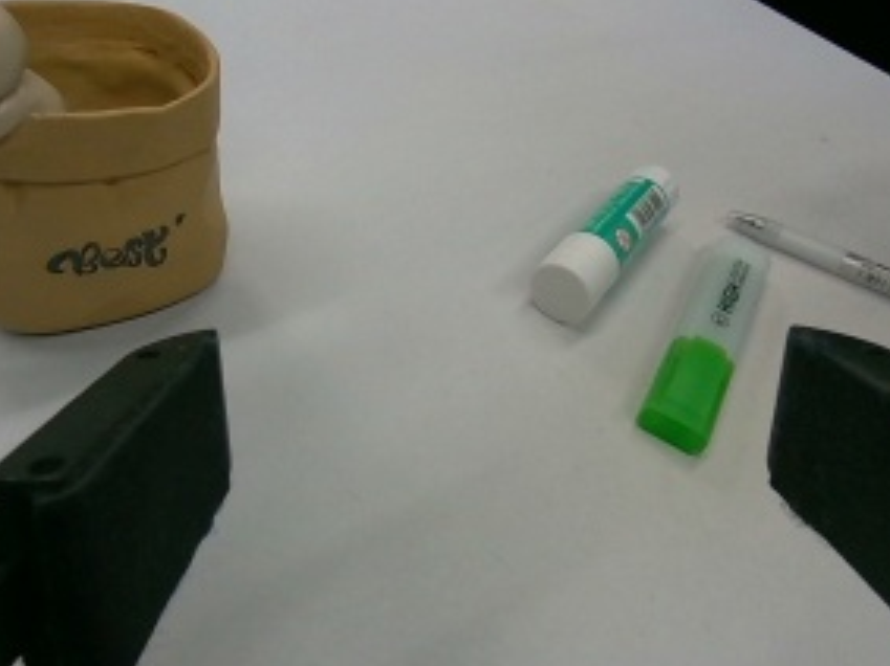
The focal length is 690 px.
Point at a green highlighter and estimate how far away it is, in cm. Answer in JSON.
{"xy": [684, 400], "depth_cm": 23.1}
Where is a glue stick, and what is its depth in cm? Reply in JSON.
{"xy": [583, 265], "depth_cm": 25.2}
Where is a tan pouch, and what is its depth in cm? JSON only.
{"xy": [83, 227], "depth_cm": 18.8}
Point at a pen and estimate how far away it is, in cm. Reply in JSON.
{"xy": [831, 259], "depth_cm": 31.6}
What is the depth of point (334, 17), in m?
0.403
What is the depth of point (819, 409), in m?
0.085
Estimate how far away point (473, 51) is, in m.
0.409
